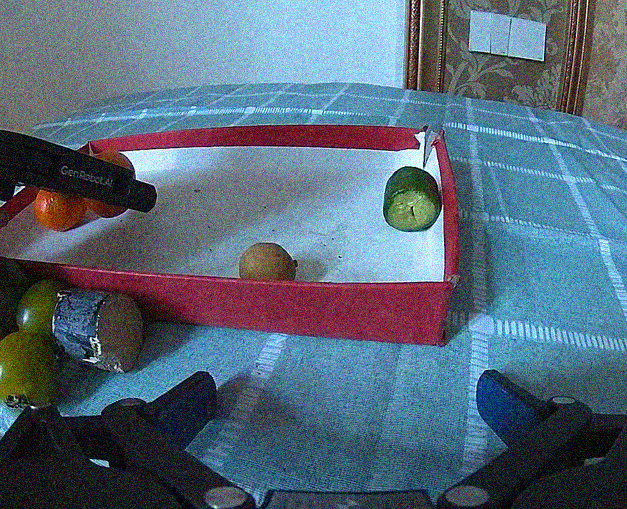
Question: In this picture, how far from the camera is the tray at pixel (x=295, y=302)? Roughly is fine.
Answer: Depth: 16 centimeters.

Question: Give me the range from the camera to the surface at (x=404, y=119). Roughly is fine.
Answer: Maybe 44 centimeters.

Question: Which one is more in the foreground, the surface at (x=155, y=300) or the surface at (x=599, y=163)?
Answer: The closer one is the surface at (x=155, y=300).

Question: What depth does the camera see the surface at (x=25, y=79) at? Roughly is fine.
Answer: 83 centimeters from the camera.

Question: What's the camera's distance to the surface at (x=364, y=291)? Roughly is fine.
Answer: The surface at (x=364, y=291) sits about 15 centimeters away.

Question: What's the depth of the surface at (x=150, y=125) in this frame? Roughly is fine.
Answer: 49 centimeters or so.

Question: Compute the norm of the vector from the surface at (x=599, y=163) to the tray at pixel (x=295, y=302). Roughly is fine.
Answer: Around 38 centimeters, point to point.

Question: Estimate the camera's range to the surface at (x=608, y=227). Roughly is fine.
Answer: Its depth is about 25 centimeters.

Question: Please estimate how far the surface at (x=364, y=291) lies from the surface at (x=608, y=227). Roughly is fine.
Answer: I'd say 22 centimeters.

